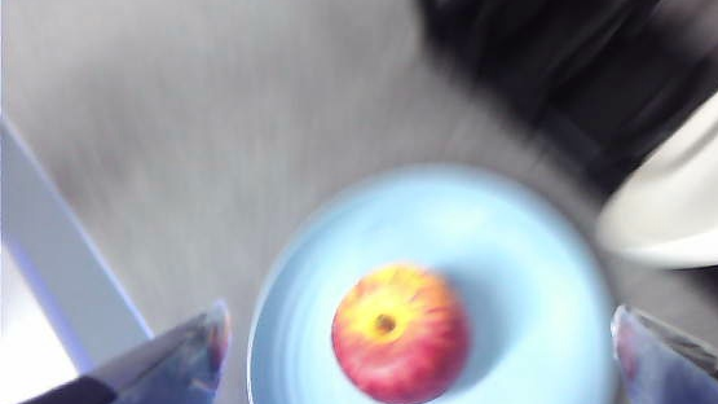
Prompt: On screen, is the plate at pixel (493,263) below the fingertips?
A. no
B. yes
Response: A

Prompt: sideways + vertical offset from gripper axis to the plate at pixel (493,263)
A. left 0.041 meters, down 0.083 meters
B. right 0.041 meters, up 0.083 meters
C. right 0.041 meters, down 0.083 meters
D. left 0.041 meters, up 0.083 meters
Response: C

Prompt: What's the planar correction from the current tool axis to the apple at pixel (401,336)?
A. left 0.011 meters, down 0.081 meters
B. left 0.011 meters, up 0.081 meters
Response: A

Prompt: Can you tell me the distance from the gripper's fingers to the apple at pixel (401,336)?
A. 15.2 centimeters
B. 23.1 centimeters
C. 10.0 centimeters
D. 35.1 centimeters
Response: A

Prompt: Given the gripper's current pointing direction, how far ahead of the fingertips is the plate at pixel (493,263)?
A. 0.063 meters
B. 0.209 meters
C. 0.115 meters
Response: B

